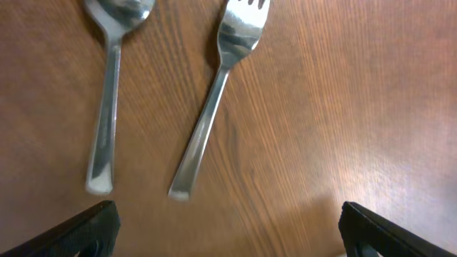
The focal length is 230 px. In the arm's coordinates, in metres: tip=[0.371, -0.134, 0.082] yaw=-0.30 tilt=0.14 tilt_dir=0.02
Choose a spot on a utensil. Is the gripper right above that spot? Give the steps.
Utensil: at (118, 15)
Going straight down, the gripper lands at: (211, 127)
Gap right in the image: about -0.052 m
Gap up in the image: about 0.078 m
Image right, in the arm's axes = (cos(yaw), sin(yaw)) = (cos(-0.30), sin(-0.30)) = (0.955, -0.296)
Image up, in the arm's axes = (-sin(yaw), cos(yaw)) = (0.296, 0.955)
Move = gap right * image right + gap up * image up = -0.052 * (0.955, -0.296) + 0.078 * (0.296, 0.955) = (-0.027, 0.090) m
Goal = tip + move = (0.371, -0.134) + (-0.027, 0.090) = (0.344, -0.044) m
Distance to move = sqrt((-0.027)^2 + 0.090^2) = 0.094 m
Lined up (within 0.02 m)? 0.094 >= 0.02, so no
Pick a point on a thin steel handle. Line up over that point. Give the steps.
Thin steel handle: at (188, 170)
Going straight down, the gripper lands at: (211, 127)
Gap right in the image: about -0.019 m
Gap up in the image: about -0.038 m
Image right, in the arm's axes = (cos(yaw), sin(yaw)) = (cos(-0.30), sin(-0.30)) = (0.955, -0.296)
Image up, in the arm's axes = (-sin(yaw), cos(yaw)) = (0.296, 0.955)
Move = gap right * image right + gap up * image up = -0.019 * (0.955, -0.296) + (-0.038) * (0.296, 0.955) = (-0.029, -0.031) m
Goal = tip + move = (0.371, -0.134) + (-0.029, -0.031) = (0.342, -0.165) m
Distance to move = sqrt((-0.029)^2 + (-0.031)^2) = 0.042 m
Already lined up (within 0.02 m)? 0.042 >= 0.02, so no
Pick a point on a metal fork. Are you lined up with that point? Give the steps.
Metal fork: at (245, 16)
Going straight down, the gripper lands at: (211, 127)
Gap right in the image: about 0.022 m
Gap up in the image: about 0.078 m
Image right, in the arm's axes = (cos(yaw), sin(yaw)) = (cos(-0.30), sin(-0.30)) = (0.955, -0.296)
Image up, in the arm's axes = (-sin(yaw), cos(yaw)) = (0.296, 0.955)
Move = gap right * image right + gap up * image up = 0.022 * (0.955, -0.296) + 0.078 * (0.296, 0.955) = (0.044, 0.068) m
Goal = tip + move = (0.371, -0.134) + (0.044, 0.068) = (0.415, -0.066) m
Distance to move = sqrt(0.044^2 + 0.068^2) = 0.081 m
Lined up (within 0.02 m)? 0.081 >= 0.02, so no
